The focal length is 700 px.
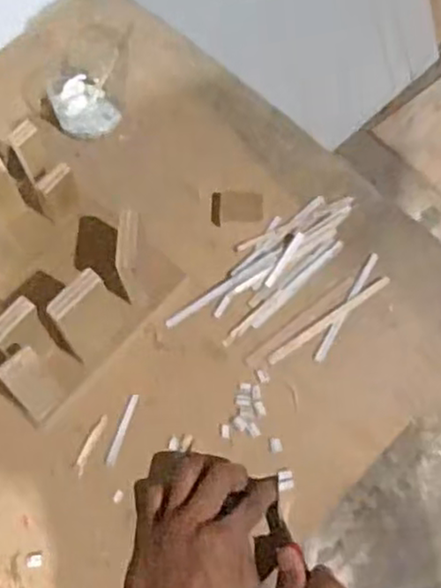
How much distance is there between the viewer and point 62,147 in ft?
2.099

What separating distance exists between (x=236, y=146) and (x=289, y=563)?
1.199 feet

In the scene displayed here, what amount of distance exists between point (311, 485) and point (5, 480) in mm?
236

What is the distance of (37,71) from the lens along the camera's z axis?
673 mm

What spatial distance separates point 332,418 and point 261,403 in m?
0.057

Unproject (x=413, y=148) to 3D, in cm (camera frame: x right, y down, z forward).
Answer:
(39.9, -30.2, 149.2)

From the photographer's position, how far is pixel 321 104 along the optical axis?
1420 mm

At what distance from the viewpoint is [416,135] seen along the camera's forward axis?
150.6 cm

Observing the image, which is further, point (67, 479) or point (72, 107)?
point (72, 107)

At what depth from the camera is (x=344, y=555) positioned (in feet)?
3.999

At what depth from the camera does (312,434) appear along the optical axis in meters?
0.556

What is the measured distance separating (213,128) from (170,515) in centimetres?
35.4

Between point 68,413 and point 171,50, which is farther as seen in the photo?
point 171,50

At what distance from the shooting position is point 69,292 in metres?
0.484

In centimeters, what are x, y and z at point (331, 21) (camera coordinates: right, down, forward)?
(21.3, -52.7, 137.8)

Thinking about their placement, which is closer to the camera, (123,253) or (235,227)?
(123,253)

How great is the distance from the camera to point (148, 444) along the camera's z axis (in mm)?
549

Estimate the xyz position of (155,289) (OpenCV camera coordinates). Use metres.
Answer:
(-0.054, -0.004, 0.573)

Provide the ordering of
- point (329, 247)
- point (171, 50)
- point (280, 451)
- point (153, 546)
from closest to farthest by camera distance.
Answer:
1. point (153, 546)
2. point (280, 451)
3. point (329, 247)
4. point (171, 50)

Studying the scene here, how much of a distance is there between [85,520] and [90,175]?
30.2cm

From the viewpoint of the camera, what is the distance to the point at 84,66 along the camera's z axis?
2.226 ft

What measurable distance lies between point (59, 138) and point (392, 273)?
324mm

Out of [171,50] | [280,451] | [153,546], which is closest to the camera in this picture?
[153,546]
